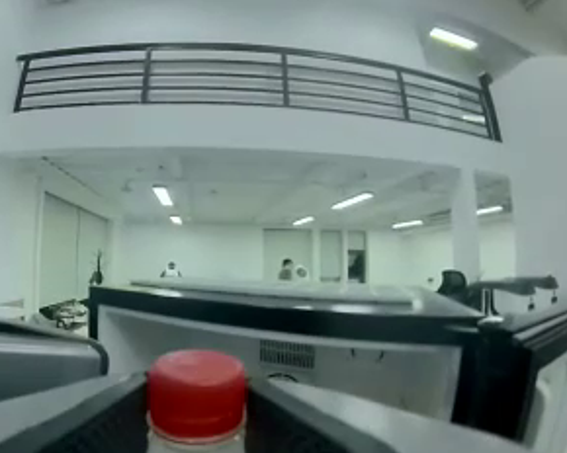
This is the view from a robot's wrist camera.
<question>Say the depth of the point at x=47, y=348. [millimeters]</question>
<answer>97 millimeters</answer>
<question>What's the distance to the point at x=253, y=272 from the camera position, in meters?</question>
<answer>6.332 meters</answer>
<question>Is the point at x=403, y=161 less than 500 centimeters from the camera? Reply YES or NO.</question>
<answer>YES</answer>
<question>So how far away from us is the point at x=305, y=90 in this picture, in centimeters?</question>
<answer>328.0 centimeters</answer>
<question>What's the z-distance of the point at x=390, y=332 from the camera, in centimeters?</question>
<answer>21.9 centimeters</answer>
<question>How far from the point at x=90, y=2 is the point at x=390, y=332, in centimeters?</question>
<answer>467.7 centimeters</answer>
